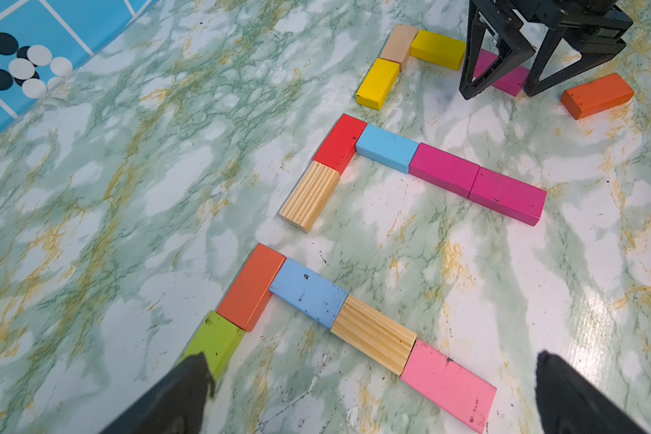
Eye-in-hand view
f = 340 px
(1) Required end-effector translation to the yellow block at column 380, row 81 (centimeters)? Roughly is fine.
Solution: 2 centimeters right; 1 centimeter up; 32 centimeters forward
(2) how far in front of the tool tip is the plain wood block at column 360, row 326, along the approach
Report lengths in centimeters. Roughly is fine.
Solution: Approx. 12 centimeters
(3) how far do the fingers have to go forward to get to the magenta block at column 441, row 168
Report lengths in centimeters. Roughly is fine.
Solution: Approx. 23 centimeters
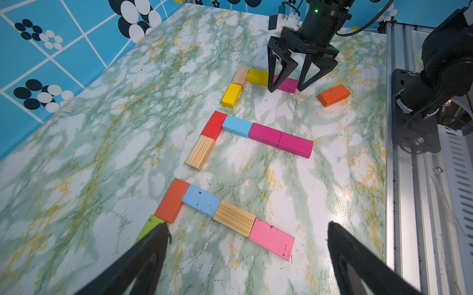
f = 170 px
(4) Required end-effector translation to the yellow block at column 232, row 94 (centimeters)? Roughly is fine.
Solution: 3 centimeters left; 0 centimeters up; 32 centimeters forward
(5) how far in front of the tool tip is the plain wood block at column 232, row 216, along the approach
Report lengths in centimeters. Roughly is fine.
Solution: Approx. 11 centimeters
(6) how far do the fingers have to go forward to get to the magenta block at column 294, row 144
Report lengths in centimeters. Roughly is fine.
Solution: Approx. 21 centimeters
